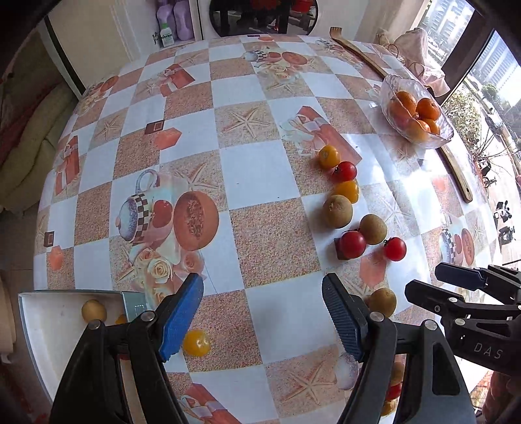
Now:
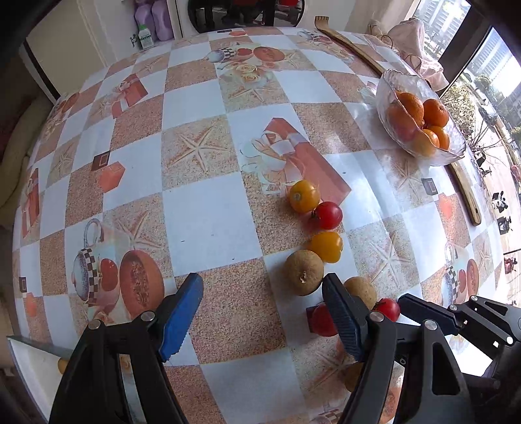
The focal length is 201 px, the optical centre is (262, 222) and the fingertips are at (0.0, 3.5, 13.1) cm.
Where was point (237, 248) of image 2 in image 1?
[280, 191]
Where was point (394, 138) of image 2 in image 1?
[394, 127]
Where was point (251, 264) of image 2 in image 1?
[291, 201]
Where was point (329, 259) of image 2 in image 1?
[351, 199]
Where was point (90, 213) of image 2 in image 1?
[144, 165]
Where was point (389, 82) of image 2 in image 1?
[391, 84]
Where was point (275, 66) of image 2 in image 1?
[300, 68]
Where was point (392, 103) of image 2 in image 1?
[391, 99]
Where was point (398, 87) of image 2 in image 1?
[398, 89]
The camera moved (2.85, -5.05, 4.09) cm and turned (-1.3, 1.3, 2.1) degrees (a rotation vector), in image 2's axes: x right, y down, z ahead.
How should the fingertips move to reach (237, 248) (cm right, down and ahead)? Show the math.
Match in image 1: (280, 191)
Lens distortion: small
Without the rotation = (280, 191) rotated by (1.3, -1.3, -2.1) degrees = (274, 186)
Shift in y = 186 − 248 = -62 px
Pixels from centre = 186 − 222 = -36 px
Depth = (focal length × move down − pixels from centre × move ahead) / shift = (201 × (-5.05) − (-36) × 4.09) / (-62) = (-1015.05 − (-147.24)) / (-62) = -867.81 / (-62) = 14.0 cm
Right of the camera = (x − centre x) × depth / focal length = (237 − 262) × 14.0 / 201 = -1.7 cm
Down from the camera = (y − centre y) × depth / focal length = (248 − 222) × 14.0 / 201 = 1.8 cm
From the fingertips = (right, down, depth) − fingertips = (-1.7, 1.8, 14.0) − (0.0, 3.5, 13.1) = (-1.7, -1.7, 0.9) cm
Between the fingers? maybe
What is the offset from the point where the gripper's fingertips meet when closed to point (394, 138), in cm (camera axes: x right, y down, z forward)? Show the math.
Match in image 1: (394, 127)
Lens distortion: too large to triangulate
Depth ≈ 16.3 cm
Right of the camera ≈ 13.7 cm
Down from the camera ≈ -8.7 cm
From the fingertips = (right, down, depth) − fingertips = (13.7, -8.7, 16.3) − (0.0, 3.5, 13.1) = (13.7, -12.2, 3.2) cm
Between the fingers? no
